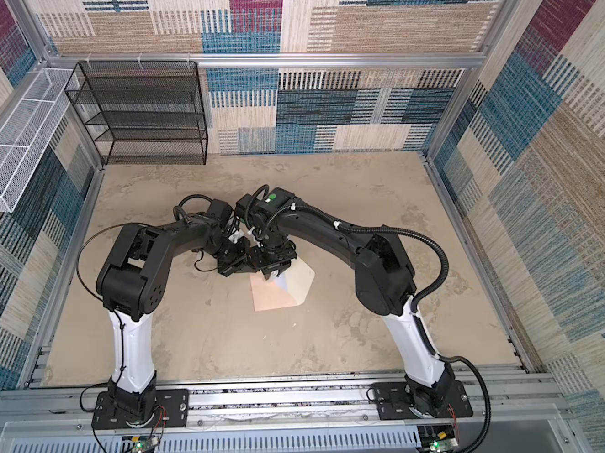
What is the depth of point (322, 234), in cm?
60.5
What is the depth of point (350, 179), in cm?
116.6
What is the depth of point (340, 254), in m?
0.60
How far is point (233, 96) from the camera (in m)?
1.08
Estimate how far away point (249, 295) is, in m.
0.92
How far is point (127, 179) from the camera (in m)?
1.18
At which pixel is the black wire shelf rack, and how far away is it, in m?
(134, 111), 1.114 m
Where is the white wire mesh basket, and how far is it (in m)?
(36, 113), 0.874 m
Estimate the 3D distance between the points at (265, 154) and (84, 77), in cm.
61.9
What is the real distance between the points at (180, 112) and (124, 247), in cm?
66.4
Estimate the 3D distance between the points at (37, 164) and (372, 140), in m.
1.02
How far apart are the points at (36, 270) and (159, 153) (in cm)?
52.7
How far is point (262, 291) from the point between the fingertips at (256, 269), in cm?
6.2
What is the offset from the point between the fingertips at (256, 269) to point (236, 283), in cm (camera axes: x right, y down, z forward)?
-5.3, 3.5, -1.3
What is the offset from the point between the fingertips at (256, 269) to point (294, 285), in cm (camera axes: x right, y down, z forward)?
10.1, 3.6, -2.2
